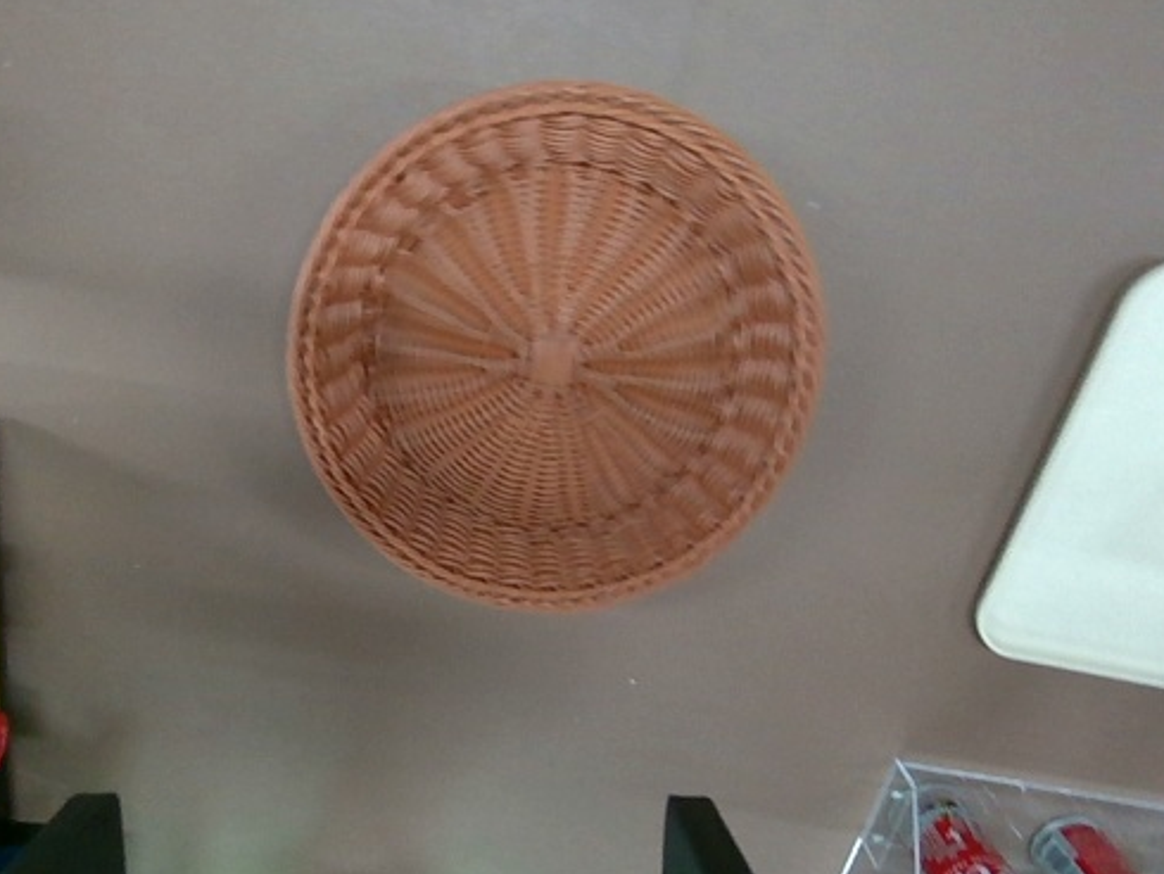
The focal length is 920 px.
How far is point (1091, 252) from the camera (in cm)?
52.7
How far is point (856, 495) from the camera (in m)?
0.588
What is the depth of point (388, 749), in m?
0.673
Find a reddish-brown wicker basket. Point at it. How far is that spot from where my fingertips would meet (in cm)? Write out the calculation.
Where the fingertips would meet: at (401, 811), depth ≈ 16.3 cm
Reddish-brown wicker basket: at (554, 336), depth ≈ 54.2 cm
Forward = object depth - fingertip depth = 54.2 - 16.3 = 37.9 cm
Right of the fingertips ≈ 6.2 cm
Down from the fingertips ≈ -15.8 cm
Total distance = √(forward² + right² + down²) = √(37.9² + 6.2² + (-15.8)²) = 41.5 cm
